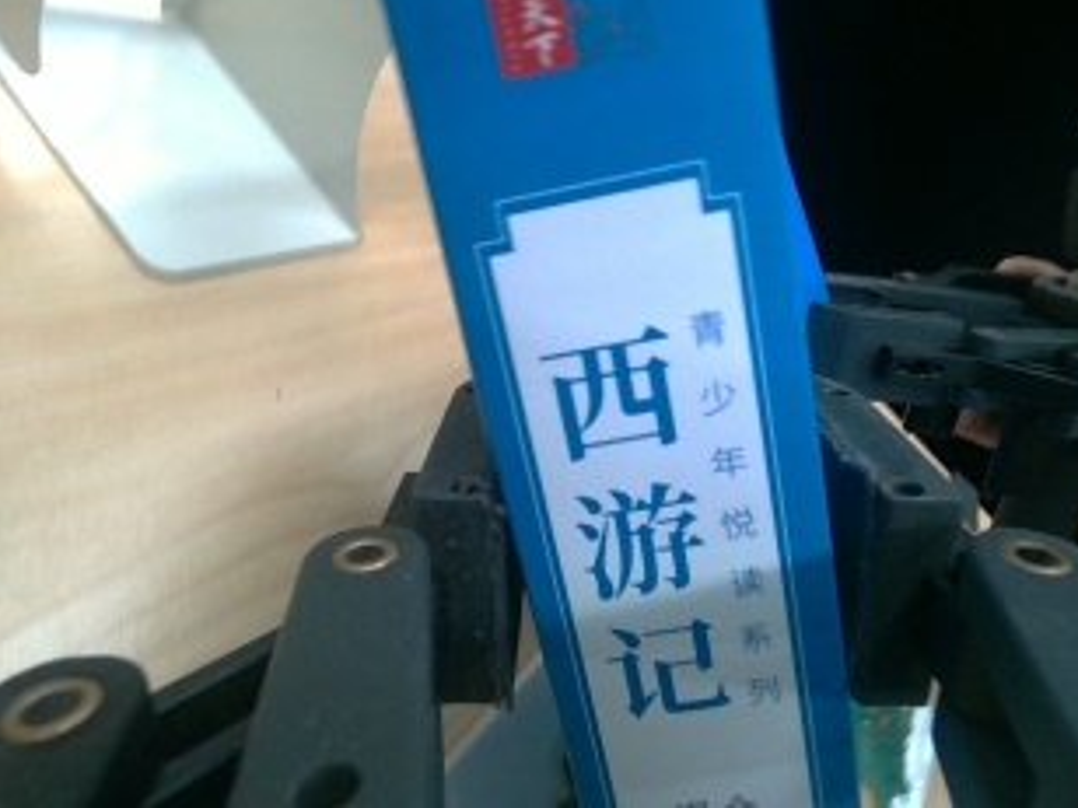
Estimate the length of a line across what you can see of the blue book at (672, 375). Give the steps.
True span ≈ 3.1 cm
Edges: (484, 411), (807, 350)
Apparent span = √((807 − 484)² + (411 − 350)²) = 329 px
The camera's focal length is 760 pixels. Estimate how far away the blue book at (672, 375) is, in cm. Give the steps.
Distance = focal length × true span / apparent span = 760 × 3.1 / 329 = 7.2 cm
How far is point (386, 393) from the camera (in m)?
0.267
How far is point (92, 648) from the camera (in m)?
0.172
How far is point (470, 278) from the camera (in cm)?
7.6
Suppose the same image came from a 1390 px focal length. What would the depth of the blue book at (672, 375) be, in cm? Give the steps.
Distance = focal length × true span / apparent span = 1390 × 3.1 / 329 = 13.1 cm
